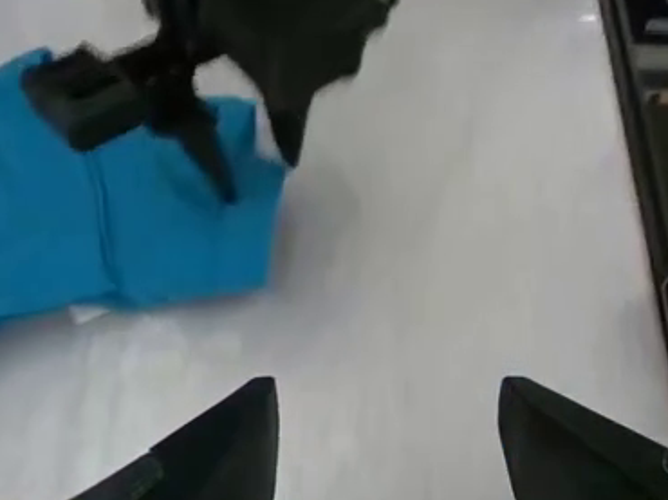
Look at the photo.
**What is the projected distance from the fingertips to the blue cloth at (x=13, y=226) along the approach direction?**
24.0 cm

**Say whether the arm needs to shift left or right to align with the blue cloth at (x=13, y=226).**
Left

